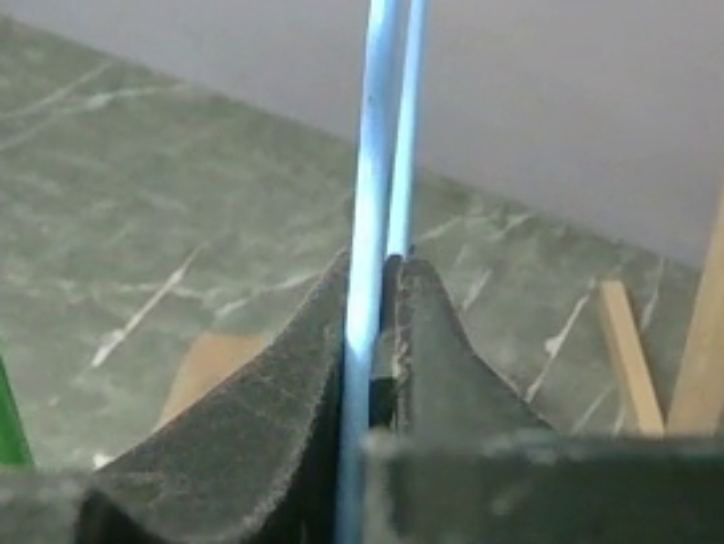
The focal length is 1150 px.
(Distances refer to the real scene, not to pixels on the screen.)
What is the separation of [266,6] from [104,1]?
0.149m

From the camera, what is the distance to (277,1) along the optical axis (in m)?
0.731

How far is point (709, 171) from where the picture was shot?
0.637m

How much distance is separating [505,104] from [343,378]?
0.601 meters

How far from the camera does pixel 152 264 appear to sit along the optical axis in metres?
0.713

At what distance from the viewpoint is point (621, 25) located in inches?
23.78

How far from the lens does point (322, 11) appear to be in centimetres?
71.5

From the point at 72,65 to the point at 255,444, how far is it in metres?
0.798

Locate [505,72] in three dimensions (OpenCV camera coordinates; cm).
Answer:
(8.5, -11.8, 66.8)

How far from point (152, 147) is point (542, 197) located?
264 mm

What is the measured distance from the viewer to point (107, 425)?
2.112 feet

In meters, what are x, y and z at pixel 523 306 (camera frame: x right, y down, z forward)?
(0.095, 0.019, 0.675)

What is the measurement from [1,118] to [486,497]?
0.820m

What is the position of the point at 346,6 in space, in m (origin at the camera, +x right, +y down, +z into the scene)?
(-0.010, -0.165, 0.702)

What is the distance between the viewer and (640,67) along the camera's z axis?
2.018 feet

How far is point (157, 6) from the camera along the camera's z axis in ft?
2.607

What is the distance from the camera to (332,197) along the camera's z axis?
0.742 metres
